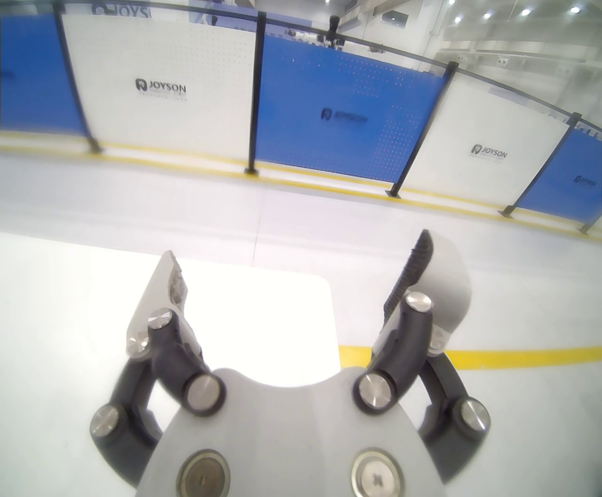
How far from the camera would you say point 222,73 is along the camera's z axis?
1.645 m

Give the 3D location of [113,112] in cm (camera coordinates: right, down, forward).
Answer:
(-155.0, -106.9, 180.0)

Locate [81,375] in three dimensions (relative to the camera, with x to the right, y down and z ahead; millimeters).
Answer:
(-299, 188, 289)

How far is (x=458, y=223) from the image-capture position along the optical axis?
2043mm

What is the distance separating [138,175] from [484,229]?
3044 millimetres

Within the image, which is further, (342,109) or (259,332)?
(342,109)

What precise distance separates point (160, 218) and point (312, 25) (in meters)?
1.764

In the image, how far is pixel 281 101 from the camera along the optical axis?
1.774m

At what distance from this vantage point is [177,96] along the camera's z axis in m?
1.738

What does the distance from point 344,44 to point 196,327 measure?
2004 mm

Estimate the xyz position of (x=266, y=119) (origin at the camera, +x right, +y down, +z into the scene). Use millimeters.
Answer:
(-256, -996, 1859)

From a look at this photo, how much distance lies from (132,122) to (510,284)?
10.678ft

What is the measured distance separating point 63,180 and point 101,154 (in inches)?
16.64

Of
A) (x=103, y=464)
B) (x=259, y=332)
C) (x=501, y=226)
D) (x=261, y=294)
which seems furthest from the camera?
(x=501, y=226)

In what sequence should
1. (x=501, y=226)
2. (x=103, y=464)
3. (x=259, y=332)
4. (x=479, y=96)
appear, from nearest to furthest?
(x=103, y=464), (x=259, y=332), (x=479, y=96), (x=501, y=226)

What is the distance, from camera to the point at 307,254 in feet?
4.739

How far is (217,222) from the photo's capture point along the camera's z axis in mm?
1523

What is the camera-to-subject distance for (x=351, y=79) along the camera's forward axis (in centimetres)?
167.5

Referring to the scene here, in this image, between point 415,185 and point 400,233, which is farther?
point 415,185

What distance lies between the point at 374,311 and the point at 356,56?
1.753 metres

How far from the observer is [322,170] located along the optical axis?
215.0 centimetres

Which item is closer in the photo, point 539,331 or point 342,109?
point 539,331

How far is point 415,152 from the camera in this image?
202.8 cm
